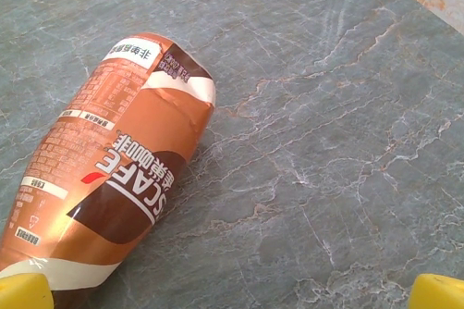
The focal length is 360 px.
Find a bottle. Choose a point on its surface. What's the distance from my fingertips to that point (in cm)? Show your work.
Where the fingertips would meet: pixel (230, 291), depth: about 9.3 cm
Bottle: pixel (97, 183), depth: about 13.2 cm
Ahead = object depth - fingertip depth = 13.2 - 9.3 = 3.9 cm
Right of the fingertips: about -4.9 cm
Down from the fingertips: about -2.5 cm
Straight-line distance = sqrt(ahead^2 + right^2 + down^2) = sqrt(3.9^2 + (-4.9)^2 + (-2.5)^2) = 6.7 cm
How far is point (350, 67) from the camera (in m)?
0.248
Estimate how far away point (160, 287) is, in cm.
15.8
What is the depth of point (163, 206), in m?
0.157
